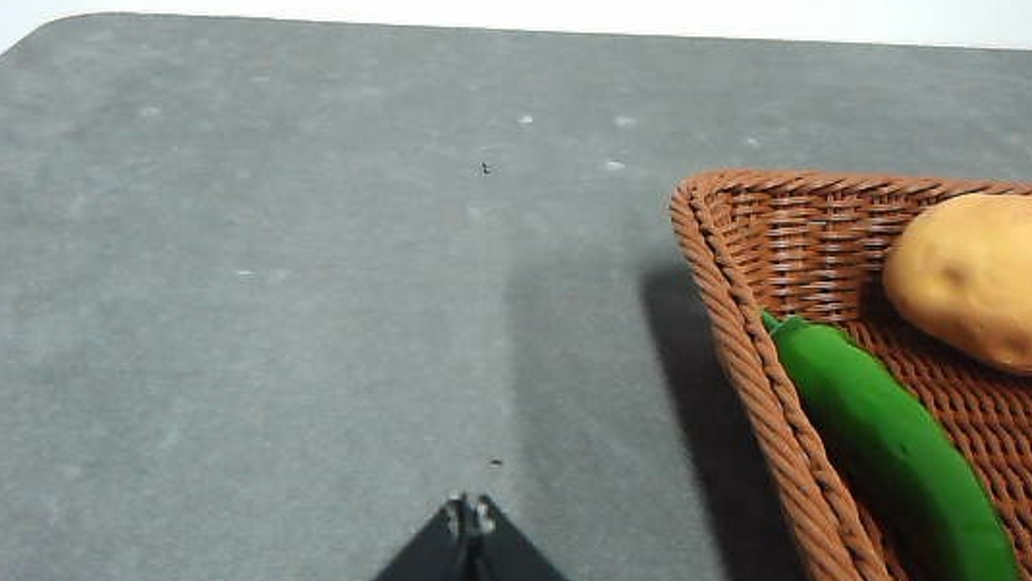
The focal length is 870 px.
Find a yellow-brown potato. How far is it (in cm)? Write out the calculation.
Location: (980, 269)
Endpoints: (977, 193), (977, 358)
Size in pixels = 358 − 193 = 165 px
True size ≈ 6.1 cm
Distance from the camera = focal length × true size ÷ size in pixels = 870 × 6.1 ÷ 165 = 32.2 cm
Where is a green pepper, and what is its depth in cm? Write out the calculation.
Location: (876, 429)
Endpoints: (880, 512), (968, 469)
Size in pixels = √((968 − 880)² + (512 − 469)²) = 98 px
True size ≈ 2.8 cm
Distance from the camera = focal length × true size ÷ size in pixels = 870 × 2.8 ÷ 98 = 24.9 cm
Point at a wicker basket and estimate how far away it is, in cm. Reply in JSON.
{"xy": [784, 242], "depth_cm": 36.7}
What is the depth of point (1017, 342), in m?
0.310
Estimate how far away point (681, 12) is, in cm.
72.6
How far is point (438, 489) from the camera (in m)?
0.295
